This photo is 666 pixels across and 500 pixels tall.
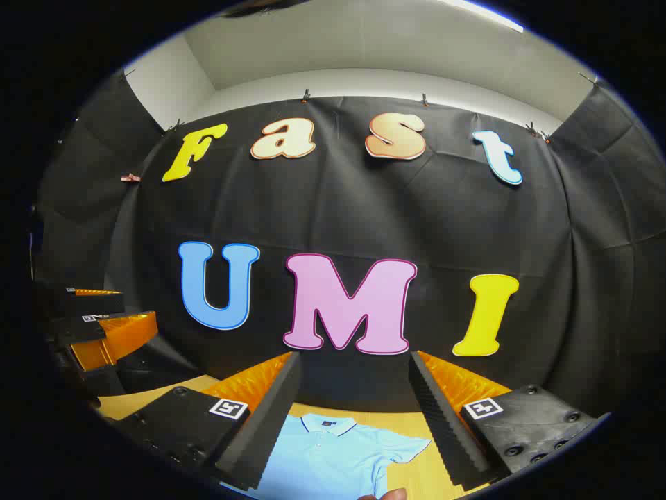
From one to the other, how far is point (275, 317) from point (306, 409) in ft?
1.331

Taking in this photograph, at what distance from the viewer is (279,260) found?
58.2 centimetres

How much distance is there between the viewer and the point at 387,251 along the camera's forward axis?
0.554 metres

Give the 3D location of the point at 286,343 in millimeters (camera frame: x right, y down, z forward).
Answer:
(-135, 290, 555)

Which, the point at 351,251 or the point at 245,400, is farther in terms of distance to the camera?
the point at 351,251

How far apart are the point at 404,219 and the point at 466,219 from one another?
0.613ft

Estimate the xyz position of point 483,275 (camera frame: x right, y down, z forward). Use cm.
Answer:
(41.3, 7.8, 50.4)

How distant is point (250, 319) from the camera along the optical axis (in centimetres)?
57.7

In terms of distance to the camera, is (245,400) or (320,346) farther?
(320,346)

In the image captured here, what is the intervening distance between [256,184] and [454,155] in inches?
25.35

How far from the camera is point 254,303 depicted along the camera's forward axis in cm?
57.9

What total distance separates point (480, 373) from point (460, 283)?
1.159 ft

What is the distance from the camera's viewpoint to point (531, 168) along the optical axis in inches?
21.51

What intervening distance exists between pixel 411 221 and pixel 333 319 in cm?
35.8

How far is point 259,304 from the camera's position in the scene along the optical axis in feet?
1.892

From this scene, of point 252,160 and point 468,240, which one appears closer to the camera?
point 468,240

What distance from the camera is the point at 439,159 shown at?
1.928ft

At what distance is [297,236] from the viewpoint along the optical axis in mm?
587

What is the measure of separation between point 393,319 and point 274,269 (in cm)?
34.6

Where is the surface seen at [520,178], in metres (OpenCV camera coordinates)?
(0.665, -0.304, 0.545)

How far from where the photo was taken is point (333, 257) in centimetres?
56.6
